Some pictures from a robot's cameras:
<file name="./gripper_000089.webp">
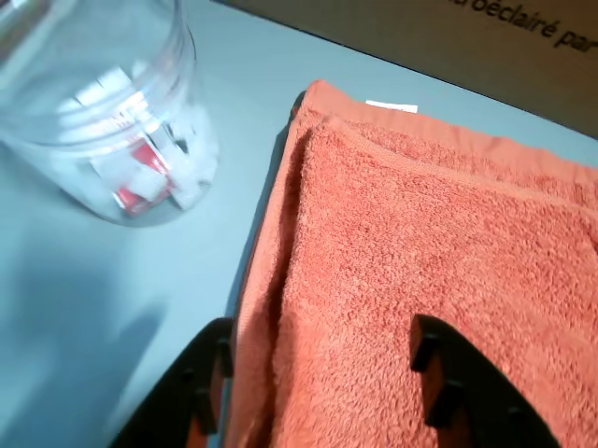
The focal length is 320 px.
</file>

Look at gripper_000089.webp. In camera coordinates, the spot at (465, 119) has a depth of 199mm.
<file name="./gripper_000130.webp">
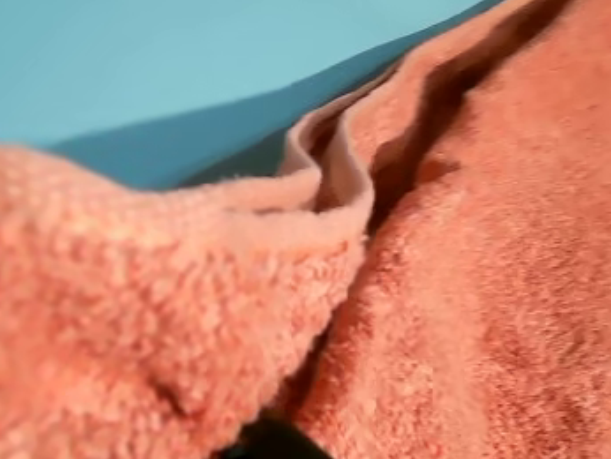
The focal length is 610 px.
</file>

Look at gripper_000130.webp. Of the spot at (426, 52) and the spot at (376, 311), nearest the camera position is the spot at (376, 311).
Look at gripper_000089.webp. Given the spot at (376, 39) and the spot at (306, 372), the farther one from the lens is the spot at (376, 39).
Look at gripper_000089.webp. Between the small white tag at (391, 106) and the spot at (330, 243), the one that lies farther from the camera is the small white tag at (391, 106).
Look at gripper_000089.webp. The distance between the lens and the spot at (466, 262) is 153mm.
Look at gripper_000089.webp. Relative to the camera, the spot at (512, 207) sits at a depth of 167mm.
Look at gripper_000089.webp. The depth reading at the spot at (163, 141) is 133mm.
